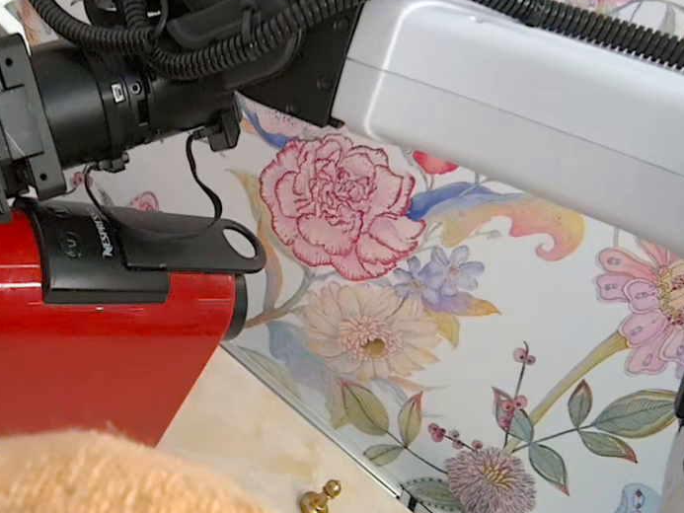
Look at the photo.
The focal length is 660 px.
the depth at the spot at pixel (652, 270)?
A: 616 mm B: 1283 mm
Answer: A
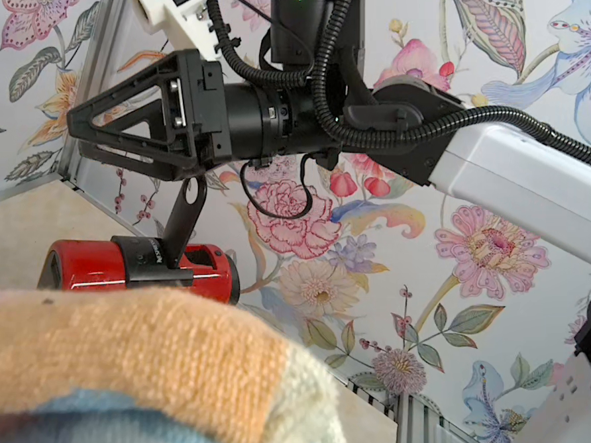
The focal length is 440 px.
the depth at the spot at pixel (534, 423)?
A: 421 mm B: 1476 mm C: 788 mm
Answer: A
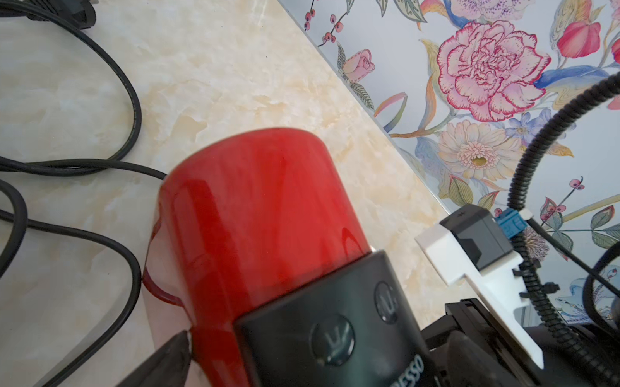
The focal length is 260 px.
the depth at the spot at pixel (458, 135)?
A: 472 mm B: 247 mm C: 901 mm
Answer: A
